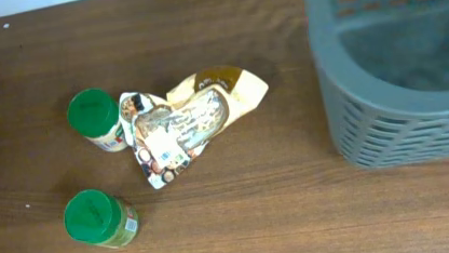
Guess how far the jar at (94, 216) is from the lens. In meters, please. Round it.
Roughly 0.43 m from the viewpoint.
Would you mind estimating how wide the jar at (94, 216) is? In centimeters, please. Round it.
It measures about 6 cm.
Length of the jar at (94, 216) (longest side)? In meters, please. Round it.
It measures roughly 0.10 m.
